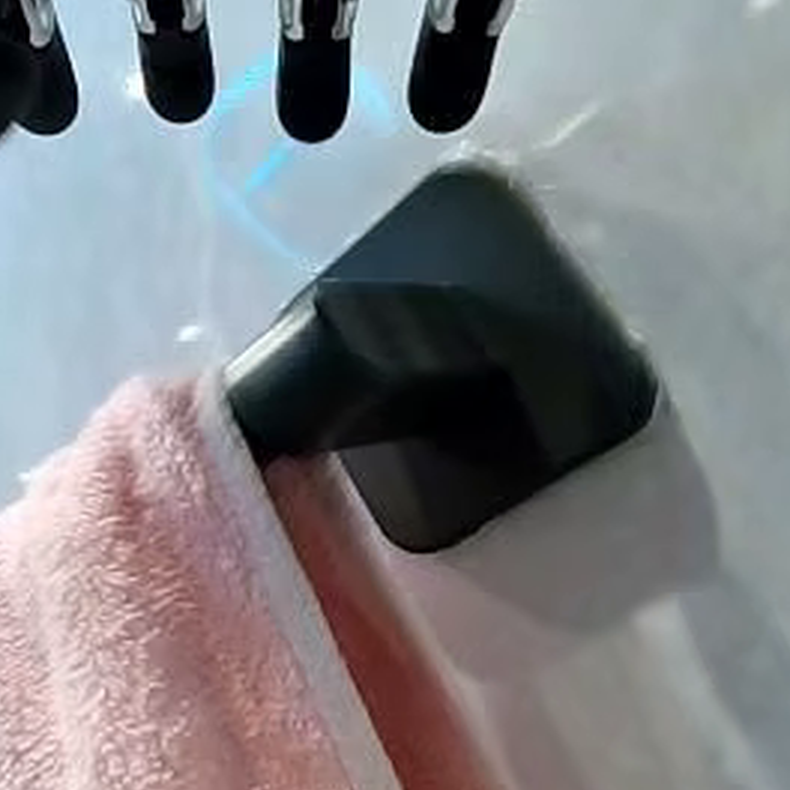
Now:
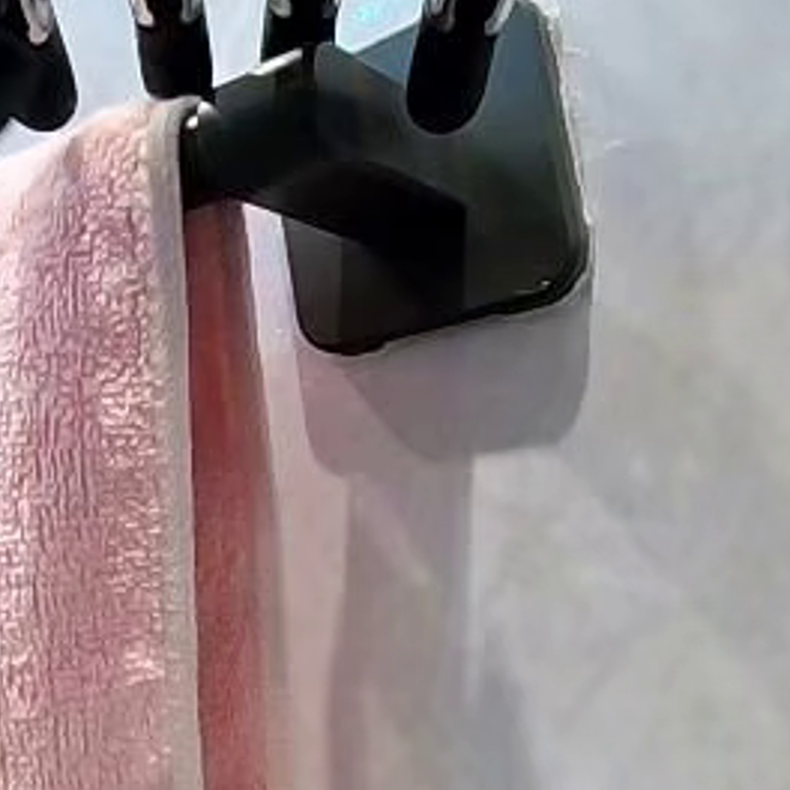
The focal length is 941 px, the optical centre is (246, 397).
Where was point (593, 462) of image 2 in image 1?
[761, 576]
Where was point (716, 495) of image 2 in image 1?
out of view
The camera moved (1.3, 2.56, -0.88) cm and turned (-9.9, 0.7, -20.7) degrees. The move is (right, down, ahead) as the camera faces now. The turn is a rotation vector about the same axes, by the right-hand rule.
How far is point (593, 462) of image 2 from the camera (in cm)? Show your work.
In image 1: (761, 576)
Lens distortion: small
Without the rotation = (761, 576) rotated by (9.9, -0.7, 20.7) degrees = (666, 575)
Disparity in y = 575 - 462 = 113 px
Pixels from centre = 575 - 397 = 178 px
Depth = (focal length * move down - pixels from centre * move ahead) / disparity = (941 * 2.56 - 178 * (-0.88)) / 113 = (2408.96 - (-156.64)) / 113 = 2565.6 / 113 = 22.7 cm
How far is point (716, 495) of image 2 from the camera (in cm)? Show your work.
In image 1: out of view, so can't triangulate
Depth: about 21.2 cm
